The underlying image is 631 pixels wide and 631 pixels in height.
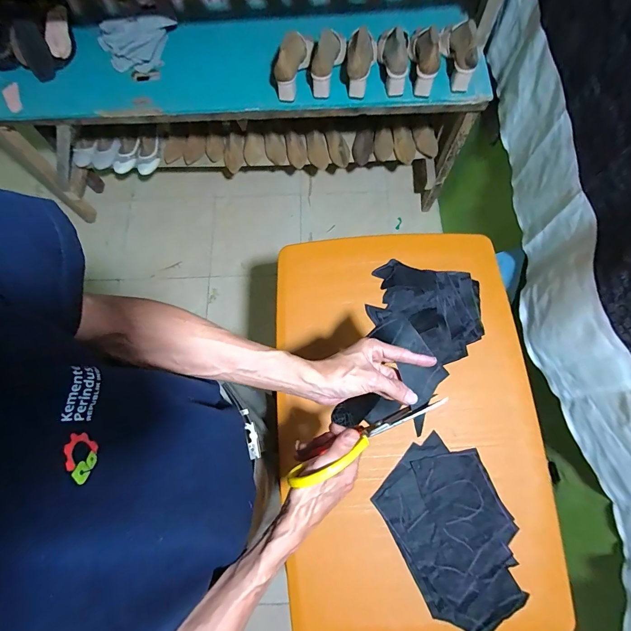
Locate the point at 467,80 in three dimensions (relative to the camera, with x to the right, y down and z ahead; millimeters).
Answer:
(442, -682, 1026)

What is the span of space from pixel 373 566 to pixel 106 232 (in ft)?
5.67

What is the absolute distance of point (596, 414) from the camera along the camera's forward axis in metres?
0.68

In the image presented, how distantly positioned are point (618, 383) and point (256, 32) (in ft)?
4.44

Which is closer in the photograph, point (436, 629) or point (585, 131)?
point (436, 629)

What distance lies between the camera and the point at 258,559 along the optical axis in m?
0.38

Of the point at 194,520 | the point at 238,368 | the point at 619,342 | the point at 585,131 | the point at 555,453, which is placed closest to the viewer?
the point at 194,520

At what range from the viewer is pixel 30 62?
1101 millimetres

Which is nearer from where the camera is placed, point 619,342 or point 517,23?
point 619,342

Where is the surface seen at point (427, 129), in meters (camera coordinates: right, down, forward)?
(0.448, -0.744, 1.413)

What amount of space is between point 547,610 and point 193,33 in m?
1.68

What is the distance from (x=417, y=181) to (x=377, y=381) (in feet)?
4.51

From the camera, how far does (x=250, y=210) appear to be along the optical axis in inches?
64.47

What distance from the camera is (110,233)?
1.67 m

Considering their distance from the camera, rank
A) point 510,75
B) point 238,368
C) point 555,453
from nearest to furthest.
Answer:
point 238,368 → point 555,453 → point 510,75

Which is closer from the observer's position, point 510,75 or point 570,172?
point 570,172

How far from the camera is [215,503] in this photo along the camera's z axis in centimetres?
36.0

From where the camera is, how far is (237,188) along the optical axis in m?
1.73

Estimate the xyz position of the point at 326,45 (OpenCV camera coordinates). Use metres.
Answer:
(0.032, -0.776, 1.017)

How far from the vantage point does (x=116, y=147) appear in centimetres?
142.6

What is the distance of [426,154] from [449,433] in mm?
1209

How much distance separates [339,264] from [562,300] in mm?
444

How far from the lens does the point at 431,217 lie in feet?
5.29
